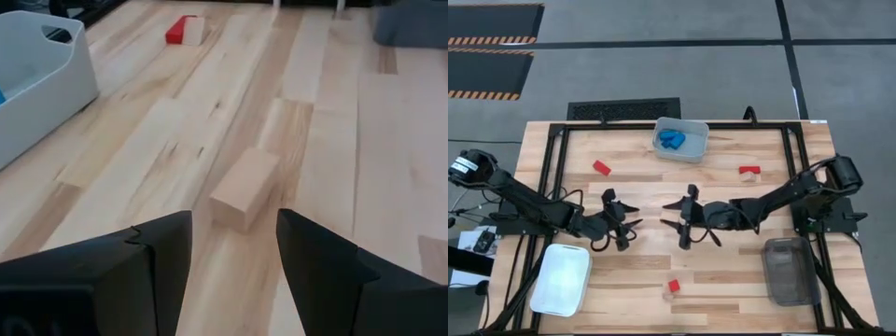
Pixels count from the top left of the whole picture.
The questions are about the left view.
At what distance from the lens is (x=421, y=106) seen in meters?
0.326

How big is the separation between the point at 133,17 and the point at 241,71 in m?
0.281

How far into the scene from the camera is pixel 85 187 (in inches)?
10.45

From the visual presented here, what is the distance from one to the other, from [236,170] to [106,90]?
0.238 meters

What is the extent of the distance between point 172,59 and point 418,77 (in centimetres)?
30.9

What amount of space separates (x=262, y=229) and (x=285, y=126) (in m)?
0.125

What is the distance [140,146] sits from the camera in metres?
0.300

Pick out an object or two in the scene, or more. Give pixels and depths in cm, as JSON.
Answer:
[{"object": "tan block", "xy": [245, 187], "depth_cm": 22.1}]

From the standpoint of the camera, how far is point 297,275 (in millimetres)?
87

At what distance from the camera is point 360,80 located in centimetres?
36.4

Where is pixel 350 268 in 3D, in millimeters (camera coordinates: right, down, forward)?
(27, 21, 65)

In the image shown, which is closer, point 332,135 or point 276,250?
point 276,250

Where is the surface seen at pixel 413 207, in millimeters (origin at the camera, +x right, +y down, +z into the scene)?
(145, 31, 241)

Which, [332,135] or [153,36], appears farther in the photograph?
[153,36]

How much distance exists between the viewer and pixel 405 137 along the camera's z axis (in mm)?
295

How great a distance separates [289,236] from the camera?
0.092 meters

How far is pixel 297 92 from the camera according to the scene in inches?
13.97

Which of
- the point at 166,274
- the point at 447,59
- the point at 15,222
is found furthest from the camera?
the point at 447,59
